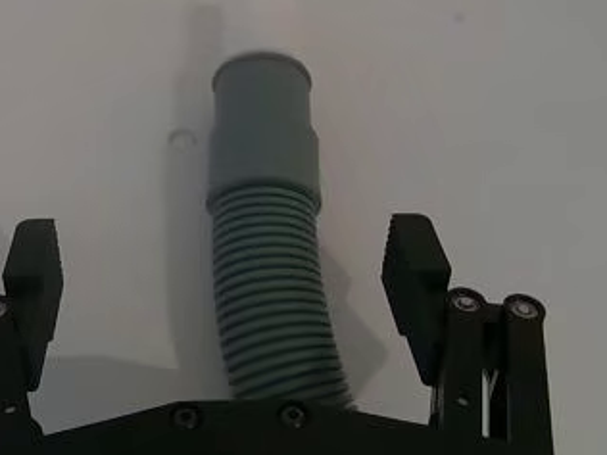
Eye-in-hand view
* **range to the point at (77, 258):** 189 millimetres.
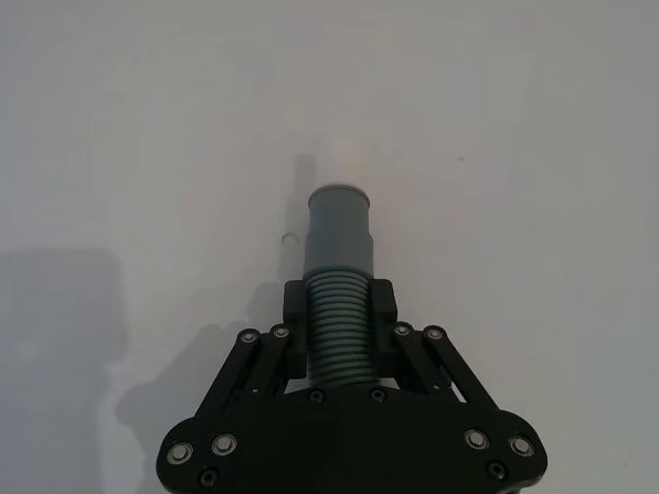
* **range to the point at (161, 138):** 216 millimetres.
